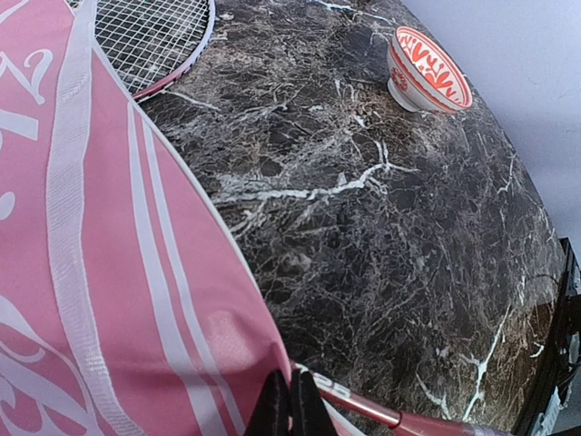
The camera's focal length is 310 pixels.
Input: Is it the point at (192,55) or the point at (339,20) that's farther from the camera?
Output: The point at (339,20)
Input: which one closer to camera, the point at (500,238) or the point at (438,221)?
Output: The point at (438,221)
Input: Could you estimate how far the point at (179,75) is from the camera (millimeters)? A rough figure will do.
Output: 204 mm
